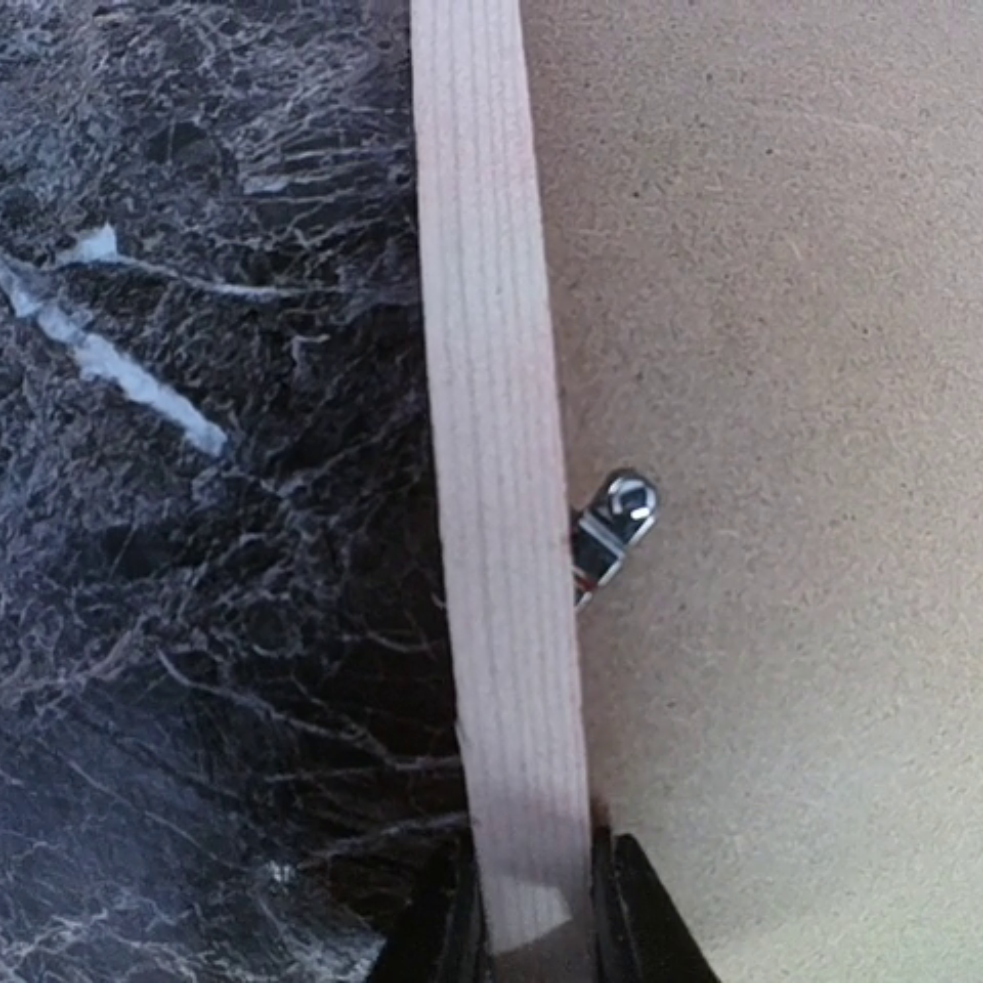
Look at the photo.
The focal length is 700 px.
Tell me how far the end effector's fingertips are from the small metal clip at column 619, row 513.
0.053 m
